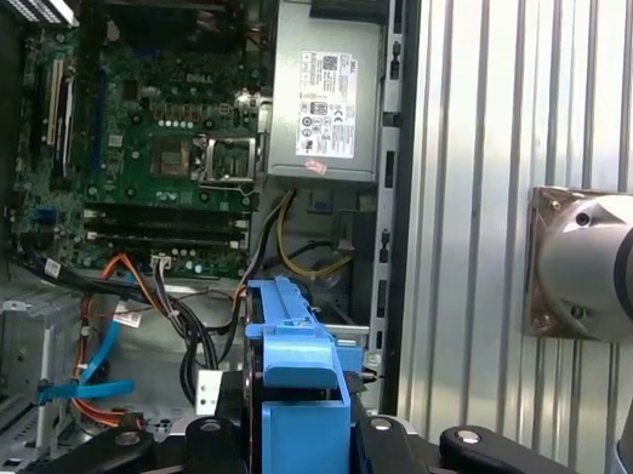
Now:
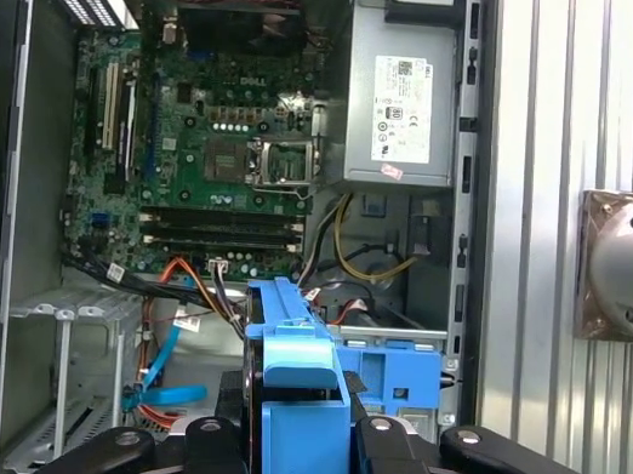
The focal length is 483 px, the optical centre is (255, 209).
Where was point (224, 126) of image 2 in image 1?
[170, 123]
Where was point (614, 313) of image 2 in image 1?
[560, 310]
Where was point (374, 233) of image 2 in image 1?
[321, 229]
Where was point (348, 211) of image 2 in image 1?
[292, 208]
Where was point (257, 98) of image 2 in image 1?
[203, 95]
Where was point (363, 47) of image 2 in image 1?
[287, 43]
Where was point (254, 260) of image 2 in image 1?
[198, 256]
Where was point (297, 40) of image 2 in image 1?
[231, 36]
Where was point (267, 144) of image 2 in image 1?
[212, 141]
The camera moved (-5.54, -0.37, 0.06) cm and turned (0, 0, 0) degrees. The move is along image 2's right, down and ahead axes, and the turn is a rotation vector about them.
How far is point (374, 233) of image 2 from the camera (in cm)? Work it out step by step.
Same point in image 1: (321, 229)
Lens distortion: small
With the camera's turn undone = (321, 229) rotated by (0, 0, 0) degrees = (321, 229)
Shift in x = 321 − 374 = -53 px
Pixels from centre = 321 − 255 = 66 px
Depth = (focal length × move right − pixels from centre × move ahead) / shift = (483 × (-5.54) − 66 × 0.06) / (-53) = (-2675.82 − 3.96) / (-53) = -2679.78 / (-53) = 50.6 cm
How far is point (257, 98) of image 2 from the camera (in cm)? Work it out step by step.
Same point in image 1: (203, 95)
Lens distortion: small
With the camera's turn undone = (203, 95) rotated by (0, 0, 0) degrees = (203, 95)
Shift in x = 203 − 257 = -54 px
Pixels from centre = 203 − 255 = -52 px
Depth = (focal length × move right − pixels from centre × move ahead) / shift = (483 × (-5.54) − (-52) × 0.06) / (-54) = (-2675.82 − (-3.12)) / (-54) = -2672.7 / (-54) = 49.5 cm
